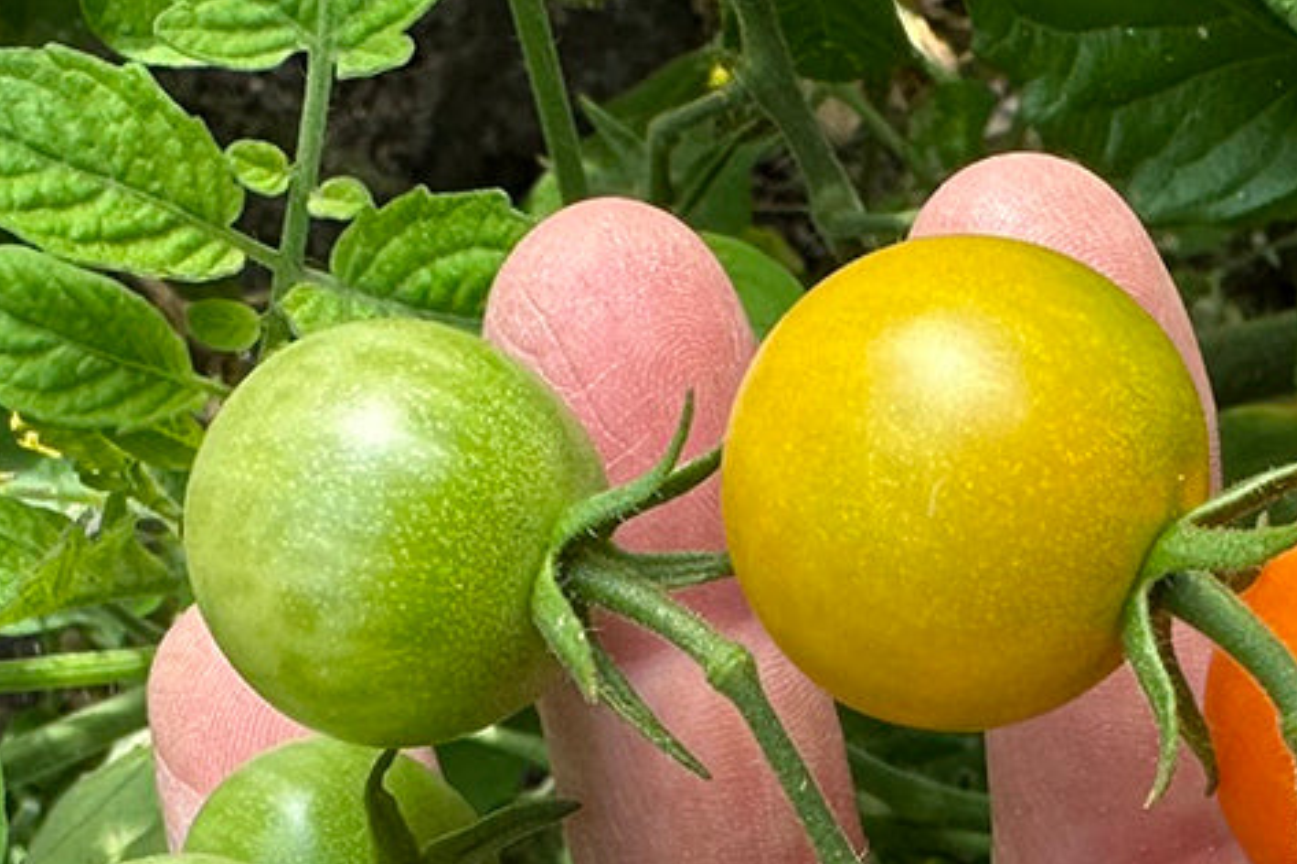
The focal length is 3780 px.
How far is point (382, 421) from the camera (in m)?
0.24
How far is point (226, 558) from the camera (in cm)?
24.3
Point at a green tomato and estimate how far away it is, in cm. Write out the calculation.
Location: (958, 481)
Edge pixels: (843, 695), (1076, 264)
Apparent size = √((1076 − 843)² + (695 − 264)²) = 490 px
Physical size ≈ 3.1 cm
Distance = focal length × physical size ÷ apparent size = 3780 × 3.1 ÷ 490 = 23.9 cm
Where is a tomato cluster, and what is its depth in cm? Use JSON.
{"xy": [972, 602], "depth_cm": 23.6}
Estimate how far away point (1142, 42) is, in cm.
31.3
